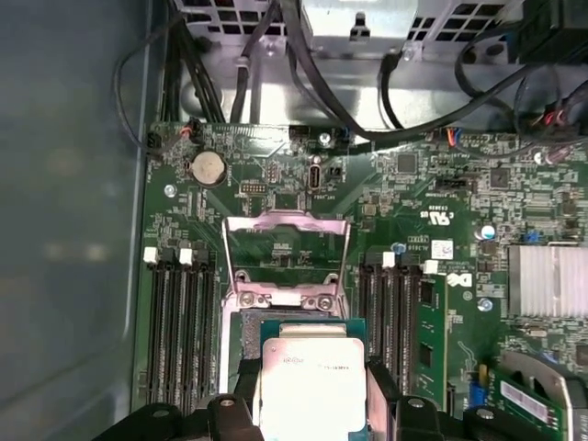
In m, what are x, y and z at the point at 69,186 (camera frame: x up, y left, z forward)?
(0.016, 0.095, 0.154)

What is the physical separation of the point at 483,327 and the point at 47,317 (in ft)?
0.75

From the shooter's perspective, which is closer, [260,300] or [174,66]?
[260,300]

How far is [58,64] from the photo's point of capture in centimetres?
14.2

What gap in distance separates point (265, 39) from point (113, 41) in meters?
0.10

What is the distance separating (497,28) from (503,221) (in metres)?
0.12

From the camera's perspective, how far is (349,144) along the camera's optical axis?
0.23 metres

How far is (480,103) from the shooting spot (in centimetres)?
21.3

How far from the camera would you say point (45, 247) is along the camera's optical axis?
0.461 feet

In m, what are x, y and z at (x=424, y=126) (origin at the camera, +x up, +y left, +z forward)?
(0.059, -0.080, 0.219)

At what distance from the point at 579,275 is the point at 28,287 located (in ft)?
0.89

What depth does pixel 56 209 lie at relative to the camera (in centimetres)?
14.6

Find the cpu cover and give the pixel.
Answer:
[287, 221]

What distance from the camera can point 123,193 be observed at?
0.673ft

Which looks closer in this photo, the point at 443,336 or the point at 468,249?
the point at 443,336

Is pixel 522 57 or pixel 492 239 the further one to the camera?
pixel 492 239

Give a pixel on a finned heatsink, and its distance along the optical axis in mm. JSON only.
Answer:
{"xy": [546, 280], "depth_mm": 207}

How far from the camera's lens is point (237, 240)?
8.80 inches

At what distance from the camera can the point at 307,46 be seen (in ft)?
0.53
